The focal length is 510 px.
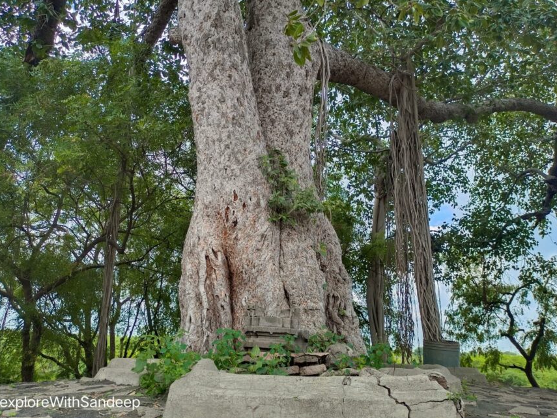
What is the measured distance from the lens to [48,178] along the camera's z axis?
19.3 ft

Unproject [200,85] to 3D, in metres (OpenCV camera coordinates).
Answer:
(-0.66, -1.05, 4.30)

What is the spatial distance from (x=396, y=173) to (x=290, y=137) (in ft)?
5.41

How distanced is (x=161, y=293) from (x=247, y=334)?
5.27 metres

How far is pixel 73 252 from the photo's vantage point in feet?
24.8

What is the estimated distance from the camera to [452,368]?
216 inches

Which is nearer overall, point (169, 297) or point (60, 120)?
point (60, 120)

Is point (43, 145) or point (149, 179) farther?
point (149, 179)

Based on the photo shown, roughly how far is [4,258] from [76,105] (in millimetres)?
2591

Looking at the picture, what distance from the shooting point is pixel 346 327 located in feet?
14.1

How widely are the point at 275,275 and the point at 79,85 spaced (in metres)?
3.72

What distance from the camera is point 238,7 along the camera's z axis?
464 cm

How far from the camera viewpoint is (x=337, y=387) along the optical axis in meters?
2.51

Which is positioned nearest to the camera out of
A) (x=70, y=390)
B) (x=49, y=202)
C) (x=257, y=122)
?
(x=70, y=390)

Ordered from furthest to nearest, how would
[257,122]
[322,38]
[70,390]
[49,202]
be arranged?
[49,202], [322,38], [257,122], [70,390]

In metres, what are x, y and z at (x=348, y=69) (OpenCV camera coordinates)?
(0.82, -1.64, 6.01)

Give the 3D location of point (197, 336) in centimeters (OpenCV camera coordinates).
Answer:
(-59, 91, 364)

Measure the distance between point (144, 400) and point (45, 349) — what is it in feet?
18.5

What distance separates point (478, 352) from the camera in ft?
27.3

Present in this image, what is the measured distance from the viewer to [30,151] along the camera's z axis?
6.03 m

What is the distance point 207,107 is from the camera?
13.9ft

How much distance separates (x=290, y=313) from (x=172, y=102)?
3563mm

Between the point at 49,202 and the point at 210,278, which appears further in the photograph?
the point at 49,202
